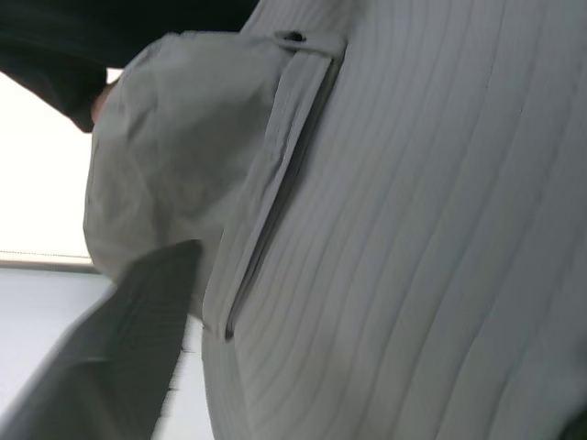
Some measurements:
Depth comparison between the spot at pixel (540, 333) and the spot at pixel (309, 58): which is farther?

My answer is the spot at pixel (309, 58).

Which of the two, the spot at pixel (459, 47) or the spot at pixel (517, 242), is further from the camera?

It would be the spot at pixel (459, 47).

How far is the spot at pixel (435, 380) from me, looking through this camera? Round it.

8 cm or so.

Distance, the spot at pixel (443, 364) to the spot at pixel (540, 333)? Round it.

It's about 2 cm.

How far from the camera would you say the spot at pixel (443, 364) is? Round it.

Approximately 8 cm.

